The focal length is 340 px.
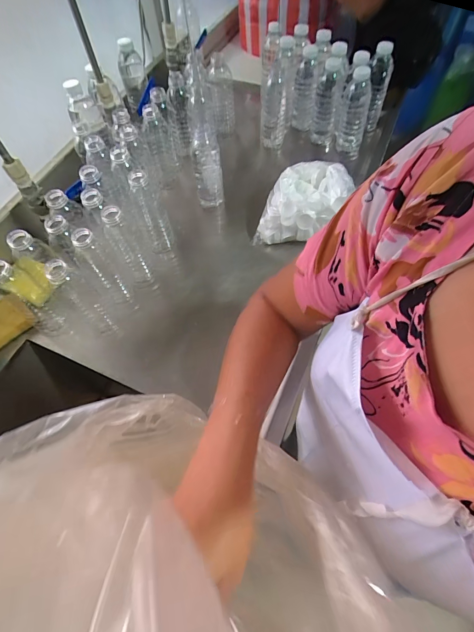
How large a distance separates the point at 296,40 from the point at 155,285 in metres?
0.665

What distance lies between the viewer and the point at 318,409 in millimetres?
349

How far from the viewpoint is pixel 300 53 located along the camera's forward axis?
819 mm

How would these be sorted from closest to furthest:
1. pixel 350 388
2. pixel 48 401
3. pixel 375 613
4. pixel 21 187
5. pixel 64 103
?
pixel 375 613
pixel 350 388
pixel 21 187
pixel 48 401
pixel 64 103

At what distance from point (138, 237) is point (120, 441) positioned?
17.02 inches

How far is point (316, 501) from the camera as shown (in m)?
0.267

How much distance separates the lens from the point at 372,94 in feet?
2.450

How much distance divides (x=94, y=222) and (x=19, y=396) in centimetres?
34.4

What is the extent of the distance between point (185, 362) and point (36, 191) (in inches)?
15.09

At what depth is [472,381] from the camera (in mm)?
208

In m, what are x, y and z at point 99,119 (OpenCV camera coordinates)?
(-0.282, -0.404, 0.704)

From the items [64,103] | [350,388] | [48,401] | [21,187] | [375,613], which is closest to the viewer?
[375,613]

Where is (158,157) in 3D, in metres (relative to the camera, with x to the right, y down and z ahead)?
(-0.173, -0.347, 0.751)

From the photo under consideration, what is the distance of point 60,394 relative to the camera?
0.665 metres

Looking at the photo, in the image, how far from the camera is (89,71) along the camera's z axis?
65.5 cm

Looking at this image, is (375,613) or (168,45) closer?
(375,613)

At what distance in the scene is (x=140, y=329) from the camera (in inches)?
24.68

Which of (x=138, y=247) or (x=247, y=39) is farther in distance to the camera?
(x=247, y=39)

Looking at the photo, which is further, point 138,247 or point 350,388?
point 138,247

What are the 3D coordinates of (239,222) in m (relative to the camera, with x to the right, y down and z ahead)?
(0.006, -0.197, 0.722)

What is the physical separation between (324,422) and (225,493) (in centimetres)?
13.2

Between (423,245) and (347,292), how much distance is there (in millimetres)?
91

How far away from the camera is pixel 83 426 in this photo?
33.2 centimetres
